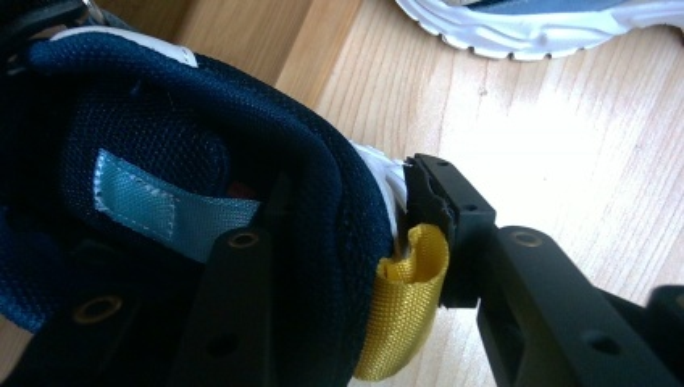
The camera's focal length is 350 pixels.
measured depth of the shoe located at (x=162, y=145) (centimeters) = 9
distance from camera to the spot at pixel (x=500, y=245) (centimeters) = 7
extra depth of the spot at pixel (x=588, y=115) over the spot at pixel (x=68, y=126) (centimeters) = 8
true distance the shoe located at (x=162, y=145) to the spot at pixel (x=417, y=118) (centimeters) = 12
